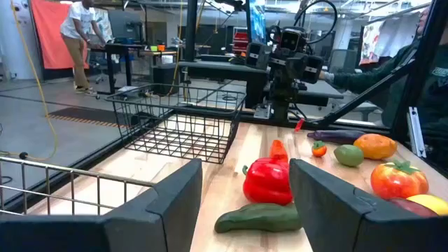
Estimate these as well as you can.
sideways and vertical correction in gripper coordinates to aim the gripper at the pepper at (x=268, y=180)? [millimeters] Move the gripper 52 mm right and 134 mm down.
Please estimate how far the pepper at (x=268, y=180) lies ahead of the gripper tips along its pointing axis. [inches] Approximately 7.7 in.
